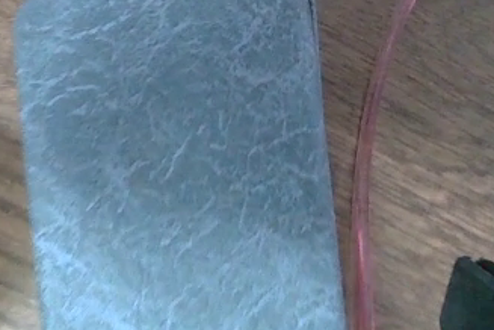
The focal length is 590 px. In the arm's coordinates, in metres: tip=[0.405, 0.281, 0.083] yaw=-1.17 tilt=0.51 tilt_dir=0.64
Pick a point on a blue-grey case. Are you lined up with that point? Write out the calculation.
Blue-grey case: at (175, 153)
Going straight down, the gripper lands at: (192, 252)
Gap right in the image ≈ -0.003 m
Gap up in the image ≈ 0.021 m
Image right, in the arm's axes = (cos(yaw), sin(yaw)) = (cos(-1.17), sin(-1.17)) = (0.390, -0.921)
Image up, in the arm's axes = (-sin(yaw), cos(yaw)) = (0.921, 0.390)
Move = gap right × image right + gap up × image up = -0.003 × (0.390, -0.921) + 0.021 × (0.921, 0.390) = (0.018, 0.011) m
Target = tip + move = (0.405, 0.281) + (0.018, 0.011) = (0.423, 0.292) m
Length of the move = √(0.018² + 0.011²) = 0.021 m
Lined up (within 0.02 m)? 0.021 ≥ 0.02, so no
